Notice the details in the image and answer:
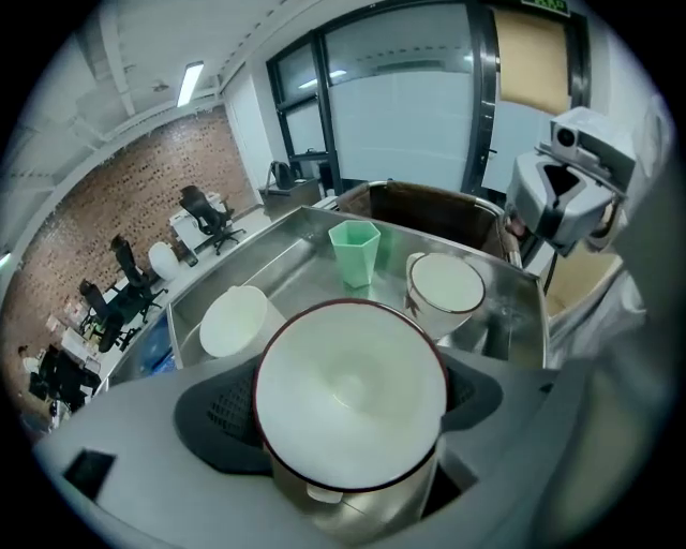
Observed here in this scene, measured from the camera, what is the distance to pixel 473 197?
0.355m

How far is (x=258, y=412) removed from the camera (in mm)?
67

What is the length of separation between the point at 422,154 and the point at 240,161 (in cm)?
336.1

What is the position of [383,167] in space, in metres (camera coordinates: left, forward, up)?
(-0.466, 1.748, 1.270)

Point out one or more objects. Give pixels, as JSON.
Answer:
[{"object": "cup", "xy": [351, 389]}]

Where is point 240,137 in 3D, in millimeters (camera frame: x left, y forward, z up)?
(1930, 2165, 2487)

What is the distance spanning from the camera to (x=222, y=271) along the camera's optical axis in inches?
10.20

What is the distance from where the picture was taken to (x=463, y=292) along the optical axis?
0.130m

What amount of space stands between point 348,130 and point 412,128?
0.782m

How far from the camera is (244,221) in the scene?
110.88 inches

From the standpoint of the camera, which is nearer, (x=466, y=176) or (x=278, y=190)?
(x=466, y=176)

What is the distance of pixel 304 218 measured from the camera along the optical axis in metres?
0.367

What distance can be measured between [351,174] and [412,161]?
2.838ft

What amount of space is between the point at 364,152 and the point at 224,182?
9.137ft

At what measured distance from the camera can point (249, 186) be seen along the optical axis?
2.979 metres

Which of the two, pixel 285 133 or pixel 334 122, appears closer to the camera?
pixel 334 122

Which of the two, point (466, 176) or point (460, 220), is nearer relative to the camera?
point (460, 220)

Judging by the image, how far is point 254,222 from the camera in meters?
2.726
